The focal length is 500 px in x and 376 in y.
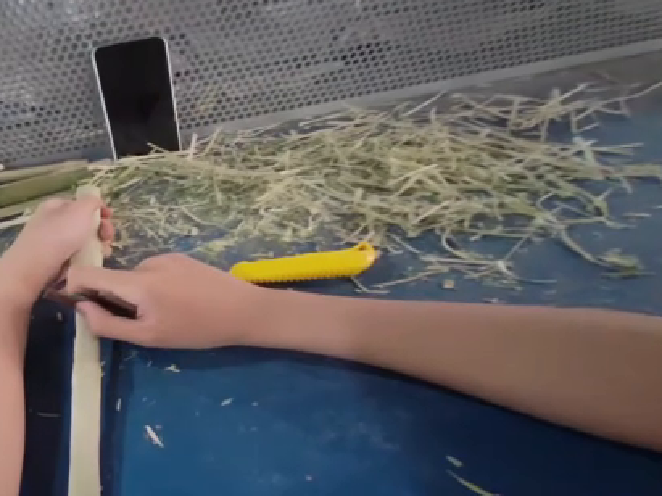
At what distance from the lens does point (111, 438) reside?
0.278 meters

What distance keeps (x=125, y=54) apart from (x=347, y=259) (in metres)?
0.377

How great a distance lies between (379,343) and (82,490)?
0.216 m

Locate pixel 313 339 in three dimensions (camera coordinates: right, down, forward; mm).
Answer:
(-8, 78, 351)

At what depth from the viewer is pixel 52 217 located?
379mm

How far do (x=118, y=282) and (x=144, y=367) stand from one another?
0.089 meters

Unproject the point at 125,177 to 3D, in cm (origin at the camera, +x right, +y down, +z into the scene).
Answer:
(-22.0, -11.6, 56.8)

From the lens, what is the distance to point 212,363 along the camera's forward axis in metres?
0.347

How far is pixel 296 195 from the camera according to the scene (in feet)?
1.840

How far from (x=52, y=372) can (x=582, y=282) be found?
0.407m

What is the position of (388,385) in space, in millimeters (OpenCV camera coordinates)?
(37, 118, 363)

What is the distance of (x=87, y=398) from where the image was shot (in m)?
0.277

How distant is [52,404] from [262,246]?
0.270 m

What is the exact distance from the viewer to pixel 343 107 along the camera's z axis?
77.6 cm

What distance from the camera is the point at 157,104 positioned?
0.582 meters

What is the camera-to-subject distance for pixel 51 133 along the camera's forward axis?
1.804 feet

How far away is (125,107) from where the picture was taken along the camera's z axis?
561 mm
